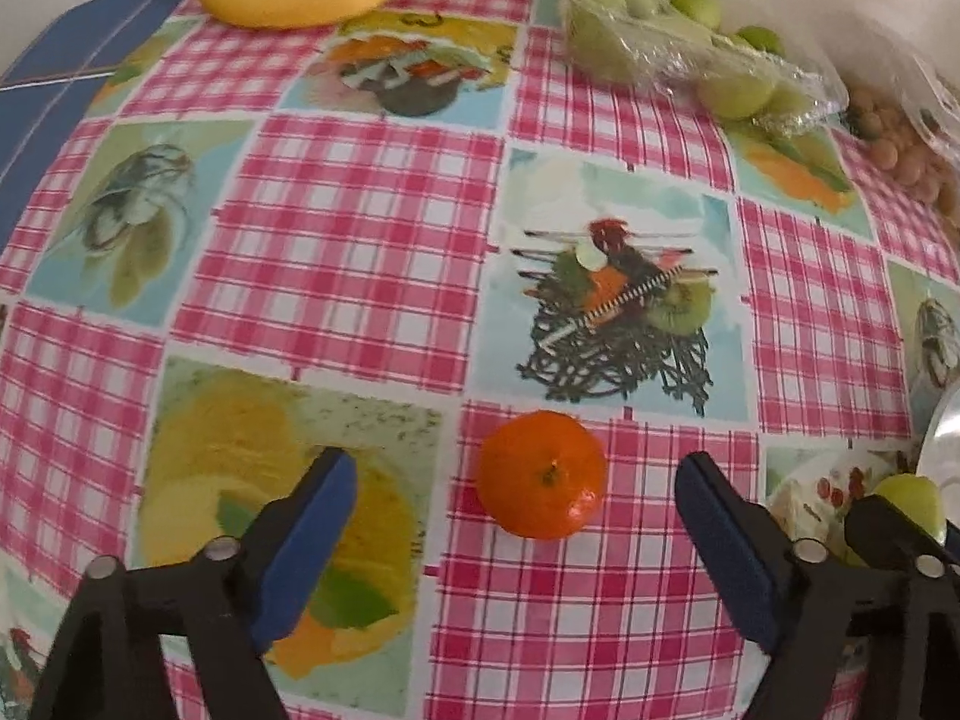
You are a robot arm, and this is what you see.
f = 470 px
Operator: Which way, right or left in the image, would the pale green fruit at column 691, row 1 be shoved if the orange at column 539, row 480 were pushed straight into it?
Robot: right
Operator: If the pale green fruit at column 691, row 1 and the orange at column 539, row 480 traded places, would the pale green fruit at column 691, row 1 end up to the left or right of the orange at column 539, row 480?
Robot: left
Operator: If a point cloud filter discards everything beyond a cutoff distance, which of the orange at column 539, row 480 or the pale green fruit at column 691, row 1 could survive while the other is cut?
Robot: the orange
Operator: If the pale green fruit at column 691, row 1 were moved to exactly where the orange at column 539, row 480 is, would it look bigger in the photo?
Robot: yes
